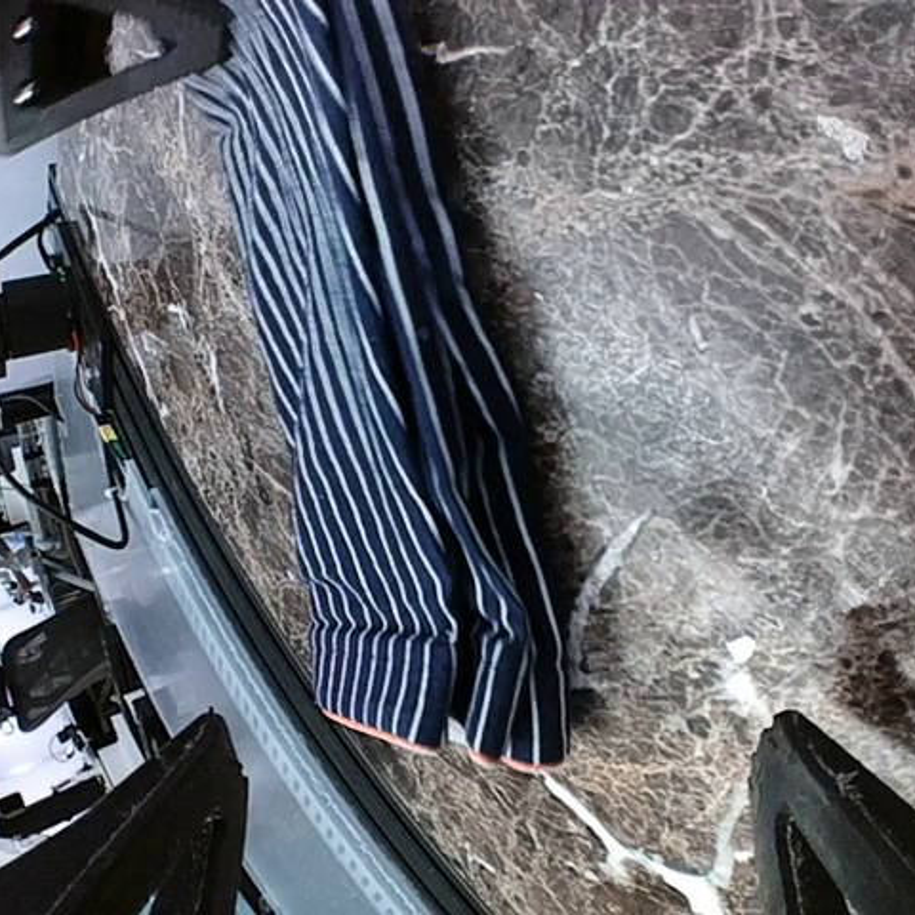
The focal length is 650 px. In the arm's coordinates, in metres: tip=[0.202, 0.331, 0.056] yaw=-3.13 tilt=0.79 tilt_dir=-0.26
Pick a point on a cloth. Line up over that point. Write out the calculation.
Cloth: pixel (439, 624)
Spot straight below the gripper: (657, 669)
Offset right in the picture ≈ -0.049 m
Offset up in the picture ≈ -0.001 m
Picture right, in the arm's axes = (cos(yaw), sin(yaw)) = (cos(-3.13), sin(-3.13)) = (-1.000, -0.012)
Picture up, in the arm's axes = (-sin(yaw), cos(yaw)) = (0.012, -1.000)
Move = offset right × picture right + offset up × picture up = -0.049 × (-1.000, -0.012) + (-0.001) × (0.012, -1.000) = (0.049, 0.002) m
Target = tip + move = (0.202, 0.331) + (0.049, 0.002) = (0.251, 0.333) m
Length of the move = √(0.049² + 0.002²) = 0.049 m
Already lined up (within 0.02 m)? 0.049 ≥ 0.02, so no
